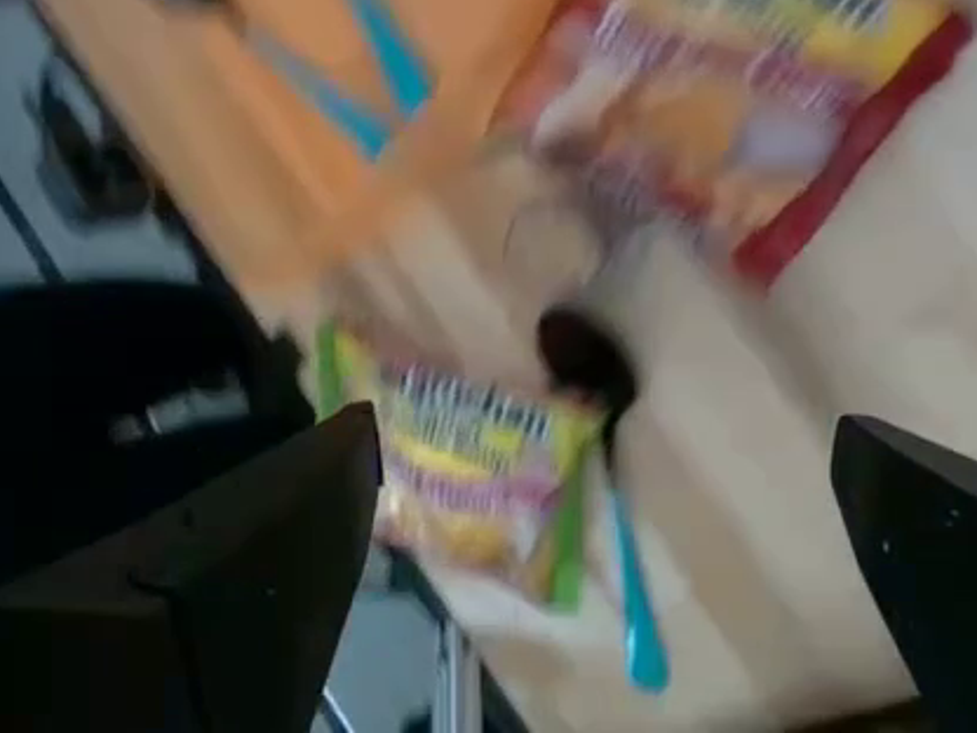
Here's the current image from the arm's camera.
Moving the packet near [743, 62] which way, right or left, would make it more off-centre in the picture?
right

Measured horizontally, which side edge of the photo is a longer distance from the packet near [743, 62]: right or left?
left

